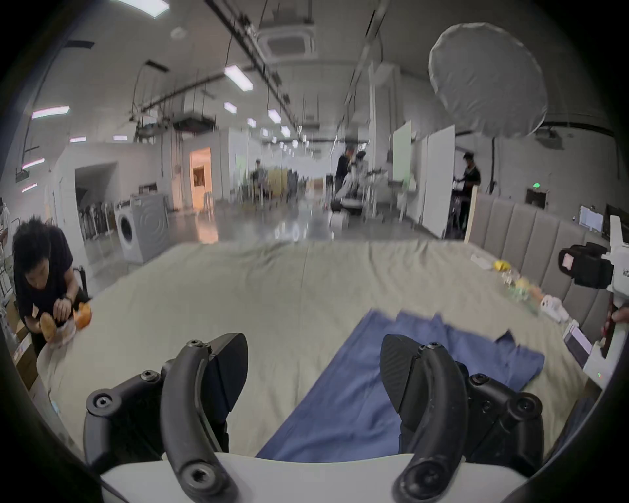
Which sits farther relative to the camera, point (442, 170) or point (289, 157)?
point (289, 157)

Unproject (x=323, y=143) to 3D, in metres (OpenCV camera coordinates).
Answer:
(0.357, -4.311, 6.580)

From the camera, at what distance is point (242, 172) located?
6310 mm

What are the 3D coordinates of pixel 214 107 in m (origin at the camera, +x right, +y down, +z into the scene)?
(-3.695, -5.338, 4.872)

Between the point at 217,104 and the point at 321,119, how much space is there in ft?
13.381

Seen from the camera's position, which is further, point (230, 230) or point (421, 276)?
point (230, 230)

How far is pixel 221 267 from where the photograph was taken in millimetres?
706

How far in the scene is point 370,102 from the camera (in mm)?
4614

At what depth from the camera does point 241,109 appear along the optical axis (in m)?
5.359

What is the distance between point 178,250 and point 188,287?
1.662ft

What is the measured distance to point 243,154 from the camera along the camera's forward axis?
610.6cm

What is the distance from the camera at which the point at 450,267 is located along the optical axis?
0.685 m

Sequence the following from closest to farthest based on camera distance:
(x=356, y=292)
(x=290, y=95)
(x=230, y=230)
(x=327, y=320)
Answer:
1. (x=327, y=320)
2. (x=356, y=292)
3. (x=230, y=230)
4. (x=290, y=95)

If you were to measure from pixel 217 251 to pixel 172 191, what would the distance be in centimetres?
676.6

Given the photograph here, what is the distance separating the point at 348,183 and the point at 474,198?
10.328 feet

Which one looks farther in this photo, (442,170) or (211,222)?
(211,222)

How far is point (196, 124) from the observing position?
14.982 feet

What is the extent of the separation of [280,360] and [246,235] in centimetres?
287.7

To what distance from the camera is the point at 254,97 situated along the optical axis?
495.7 centimetres

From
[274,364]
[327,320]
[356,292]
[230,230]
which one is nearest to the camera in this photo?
[274,364]

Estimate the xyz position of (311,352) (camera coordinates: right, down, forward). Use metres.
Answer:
(-0.006, 0.207, 0.348)

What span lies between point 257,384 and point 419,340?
1.168 feet

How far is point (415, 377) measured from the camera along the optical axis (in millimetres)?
67
